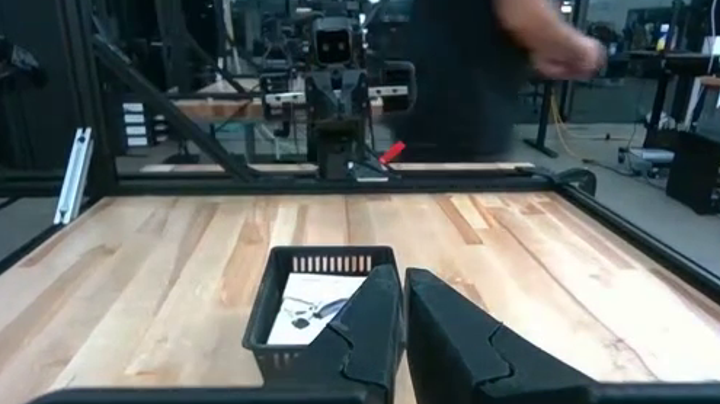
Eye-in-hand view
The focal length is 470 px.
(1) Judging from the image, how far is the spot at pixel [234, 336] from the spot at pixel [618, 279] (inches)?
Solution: It comes to 15.6 inches.
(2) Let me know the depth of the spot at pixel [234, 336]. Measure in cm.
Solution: 40.2 centimetres or so.
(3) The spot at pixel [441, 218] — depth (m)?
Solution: Depth: 0.667 metres.
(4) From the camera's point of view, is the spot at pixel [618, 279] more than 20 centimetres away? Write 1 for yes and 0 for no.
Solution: 1
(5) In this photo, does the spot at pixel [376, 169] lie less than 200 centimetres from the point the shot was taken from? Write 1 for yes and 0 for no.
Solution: 1
